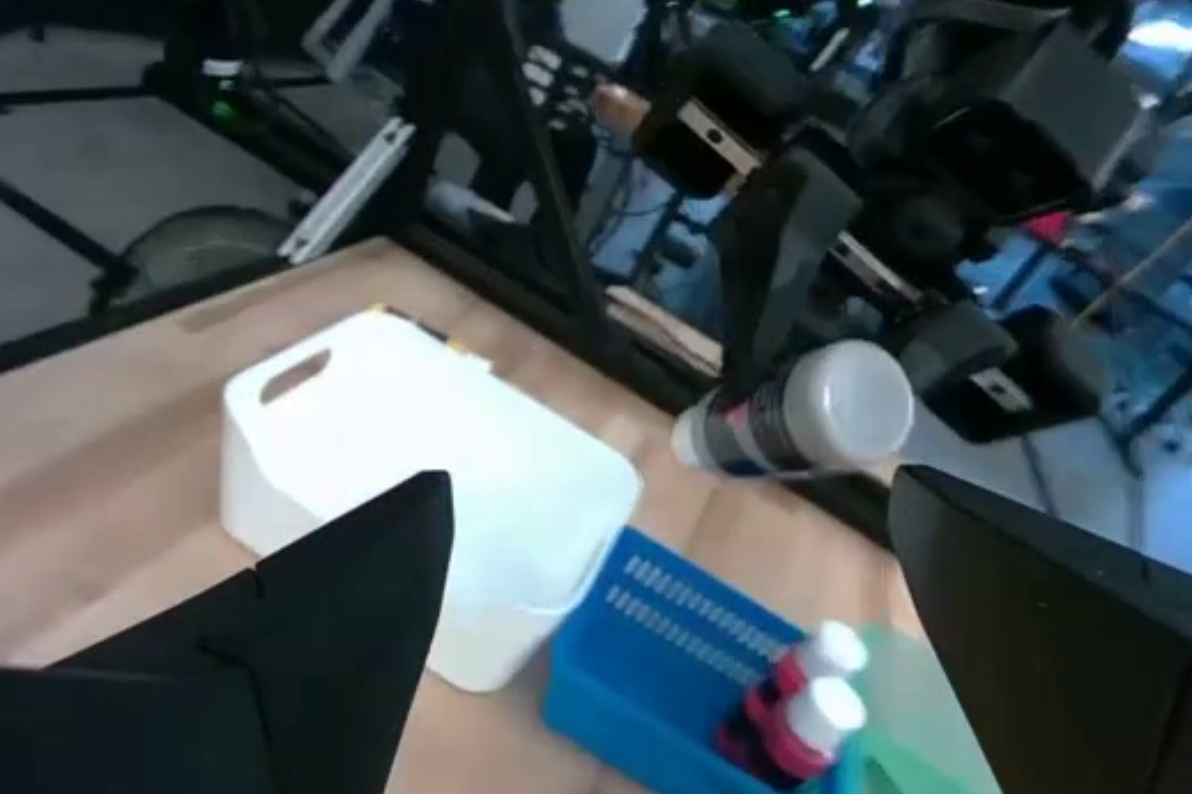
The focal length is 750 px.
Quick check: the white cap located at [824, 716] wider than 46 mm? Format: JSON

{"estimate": false}

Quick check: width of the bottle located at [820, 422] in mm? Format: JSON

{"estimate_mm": 29}

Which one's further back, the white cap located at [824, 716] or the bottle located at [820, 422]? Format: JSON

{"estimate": "white cap"}

